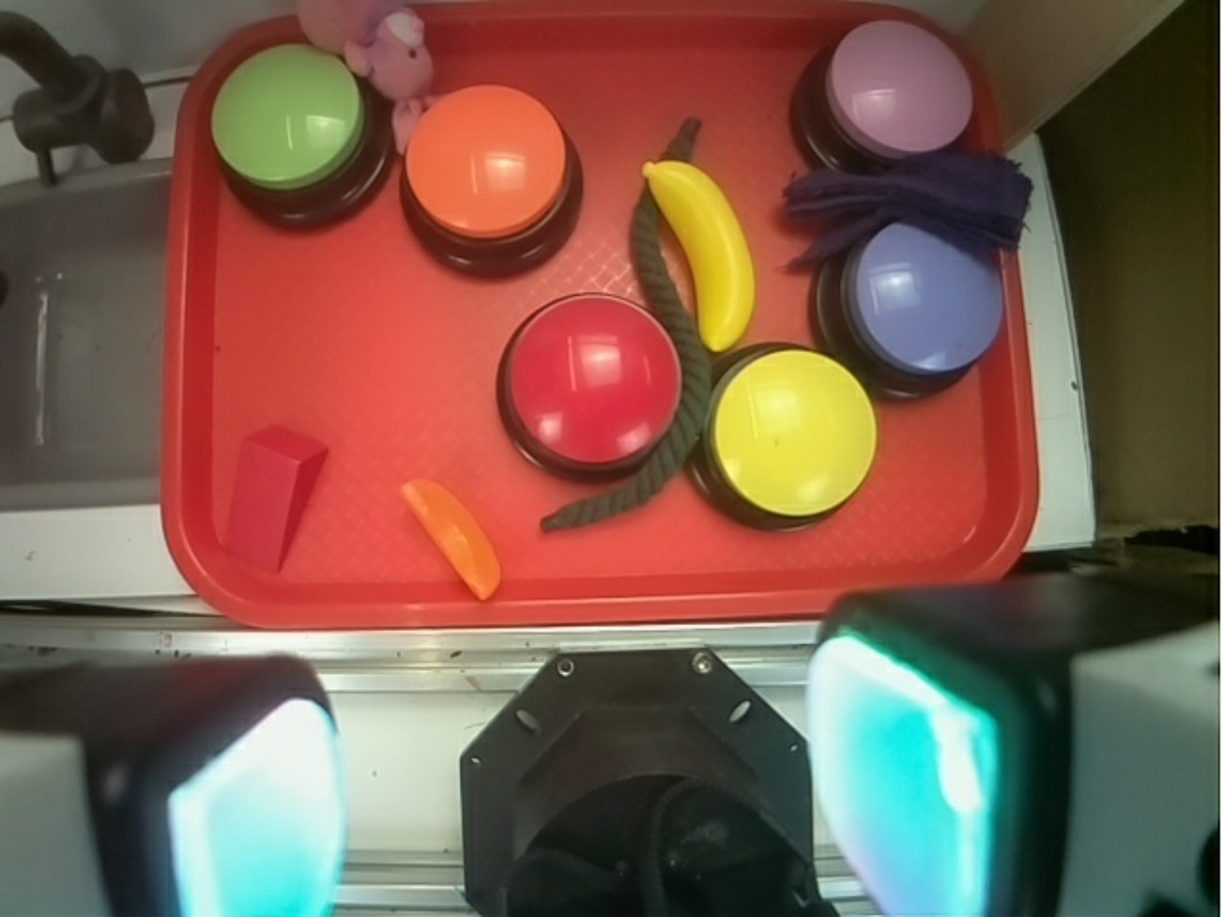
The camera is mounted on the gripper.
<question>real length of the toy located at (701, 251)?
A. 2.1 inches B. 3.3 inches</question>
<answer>B.</answer>
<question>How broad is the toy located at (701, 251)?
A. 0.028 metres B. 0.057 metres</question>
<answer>A.</answer>
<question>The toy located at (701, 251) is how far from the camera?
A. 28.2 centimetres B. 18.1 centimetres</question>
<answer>A.</answer>
